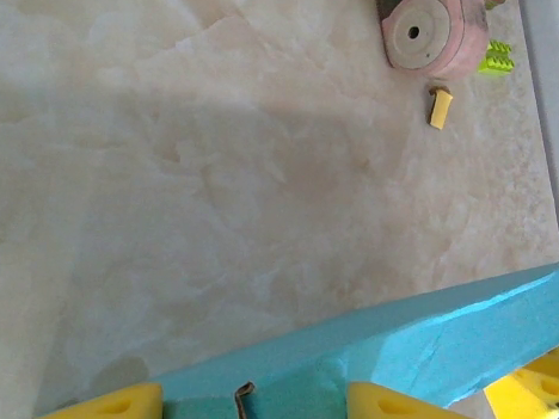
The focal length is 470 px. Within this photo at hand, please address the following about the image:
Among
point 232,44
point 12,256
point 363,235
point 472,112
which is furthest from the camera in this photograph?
point 472,112

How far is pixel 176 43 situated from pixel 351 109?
13.8cm

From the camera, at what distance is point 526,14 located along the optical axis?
66.6 cm

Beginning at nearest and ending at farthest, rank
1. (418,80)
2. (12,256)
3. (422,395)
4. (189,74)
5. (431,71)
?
1. (422,395)
2. (12,256)
3. (189,74)
4. (431,71)
5. (418,80)

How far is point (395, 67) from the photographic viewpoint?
364 millimetres

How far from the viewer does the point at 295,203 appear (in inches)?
10.75

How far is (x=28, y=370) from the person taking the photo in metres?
0.161

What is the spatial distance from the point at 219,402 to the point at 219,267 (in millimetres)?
150

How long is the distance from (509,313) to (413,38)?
24.3 cm

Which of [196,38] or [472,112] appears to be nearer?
[196,38]

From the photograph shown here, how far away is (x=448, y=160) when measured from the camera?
41.4cm

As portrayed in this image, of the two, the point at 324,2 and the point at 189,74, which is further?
the point at 324,2

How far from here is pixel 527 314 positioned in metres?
0.162

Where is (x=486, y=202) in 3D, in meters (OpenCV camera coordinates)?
(0.195, -0.006, 0.457)

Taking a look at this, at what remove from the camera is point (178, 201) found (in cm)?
21.8

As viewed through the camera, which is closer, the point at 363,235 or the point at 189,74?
the point at 189,74

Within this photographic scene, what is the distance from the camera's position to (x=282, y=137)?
27.3 cm

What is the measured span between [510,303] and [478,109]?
362mm

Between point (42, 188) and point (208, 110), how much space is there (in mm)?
93

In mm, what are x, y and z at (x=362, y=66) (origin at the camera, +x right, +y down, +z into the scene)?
(58, -100, 341)

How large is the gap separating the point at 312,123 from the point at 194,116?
3.47 inches

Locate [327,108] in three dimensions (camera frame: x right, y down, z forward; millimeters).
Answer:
(30, -64, 307)

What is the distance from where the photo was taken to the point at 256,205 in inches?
9.90
